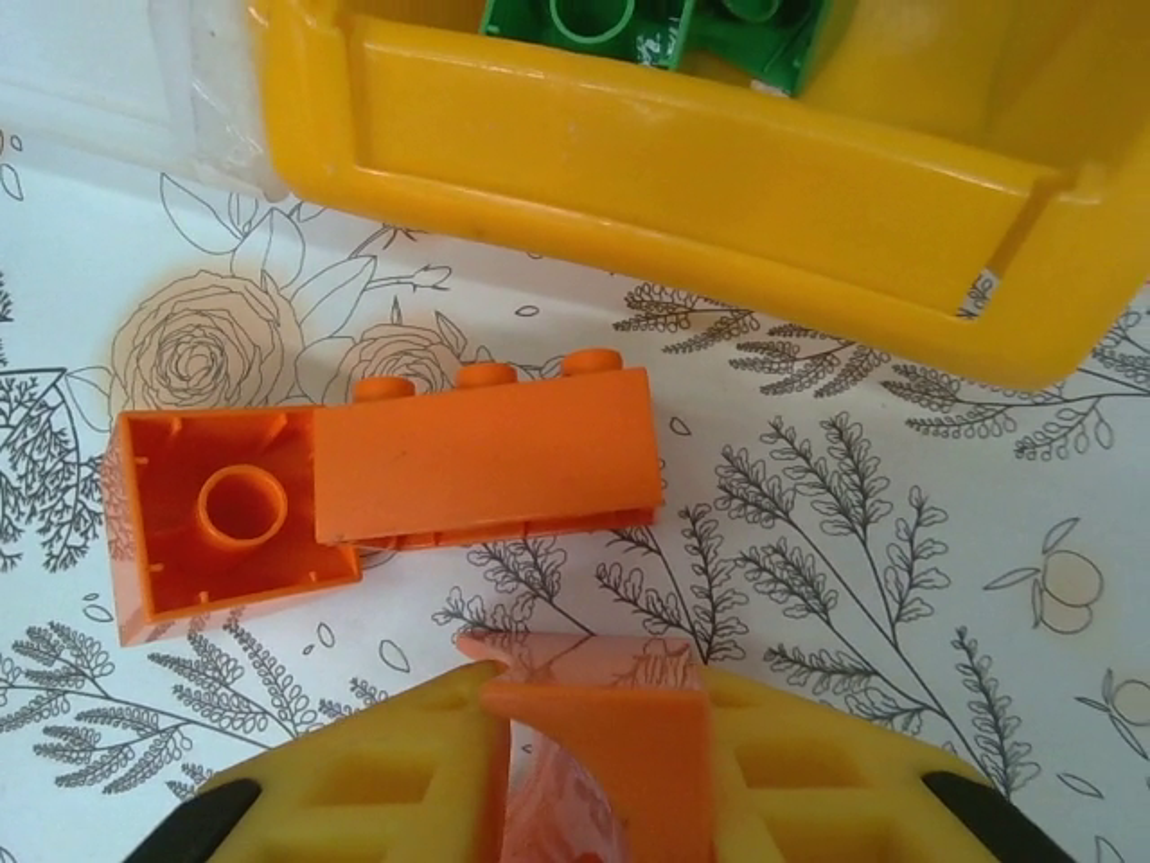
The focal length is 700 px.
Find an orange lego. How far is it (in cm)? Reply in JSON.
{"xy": [489, 459], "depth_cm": 9.5}
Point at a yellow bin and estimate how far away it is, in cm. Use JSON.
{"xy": [617, 157], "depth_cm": 9.7}
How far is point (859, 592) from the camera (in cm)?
11.7
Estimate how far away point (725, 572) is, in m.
0.120
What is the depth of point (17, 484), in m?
0.136
